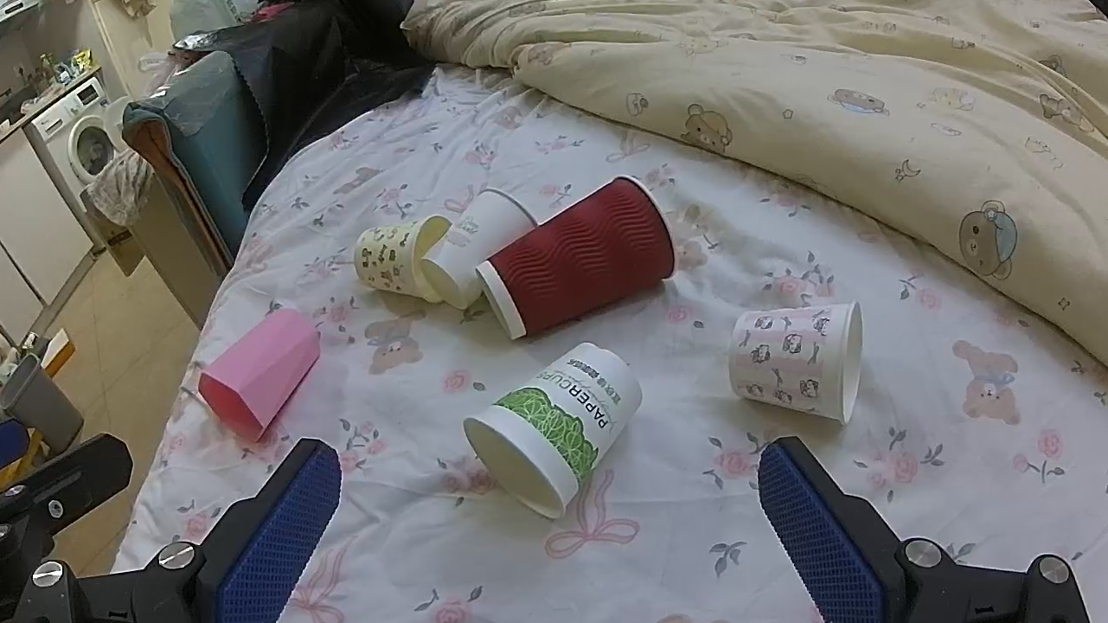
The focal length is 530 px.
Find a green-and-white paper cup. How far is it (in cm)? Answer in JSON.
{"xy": [558, 425], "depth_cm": 25.7}
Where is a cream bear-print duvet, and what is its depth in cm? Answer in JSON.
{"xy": [872, 83], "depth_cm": 42.2}
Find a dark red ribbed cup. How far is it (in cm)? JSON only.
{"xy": [579, 259], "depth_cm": 35.9}
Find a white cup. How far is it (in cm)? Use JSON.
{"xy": [476, 259], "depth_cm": 39.3}
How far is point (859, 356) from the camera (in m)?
0.286
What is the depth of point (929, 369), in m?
0.273
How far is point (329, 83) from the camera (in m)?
0.883
